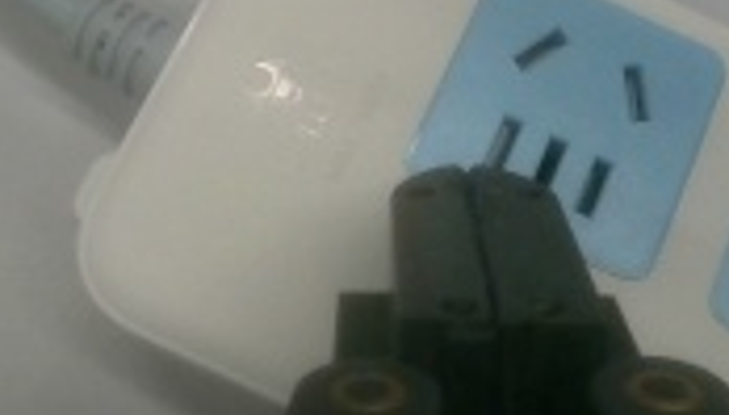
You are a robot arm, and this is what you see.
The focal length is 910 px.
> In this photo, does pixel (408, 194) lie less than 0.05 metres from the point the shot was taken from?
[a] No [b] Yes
a
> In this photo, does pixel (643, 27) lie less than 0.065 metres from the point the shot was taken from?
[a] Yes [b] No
b
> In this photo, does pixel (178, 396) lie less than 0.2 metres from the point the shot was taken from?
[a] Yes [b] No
a
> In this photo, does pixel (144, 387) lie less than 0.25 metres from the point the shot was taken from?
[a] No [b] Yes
b
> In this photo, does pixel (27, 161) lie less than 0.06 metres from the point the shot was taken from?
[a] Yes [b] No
b
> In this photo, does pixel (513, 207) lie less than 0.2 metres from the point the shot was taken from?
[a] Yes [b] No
a
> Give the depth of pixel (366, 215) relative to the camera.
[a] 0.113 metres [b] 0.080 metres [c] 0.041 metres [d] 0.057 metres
a
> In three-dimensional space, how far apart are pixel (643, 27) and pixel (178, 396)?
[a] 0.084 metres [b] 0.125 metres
a
